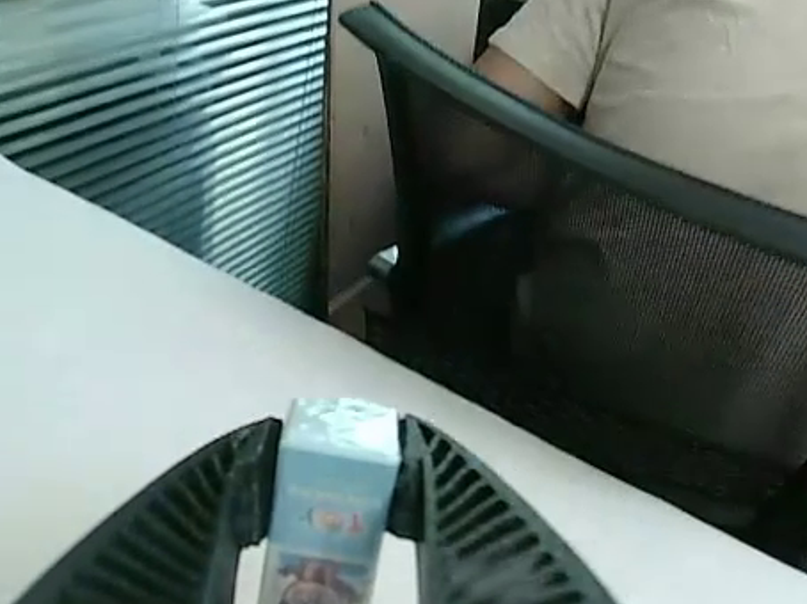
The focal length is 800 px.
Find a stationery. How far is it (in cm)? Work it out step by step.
Location: (326, 597)
Opposite edges: (265, 562), (373, 583)
Size in pixels = sqrt((373 - 265)^2 + (583 - 562)^2) = 110 px
Real size: about 1.9 cm
Distance from the camera = focal length * real size / size in pixels = 800 * 1.9 / 110 = 13.8 cm
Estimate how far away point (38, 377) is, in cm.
50.4
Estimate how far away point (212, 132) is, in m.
1.094
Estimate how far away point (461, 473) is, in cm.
11.7
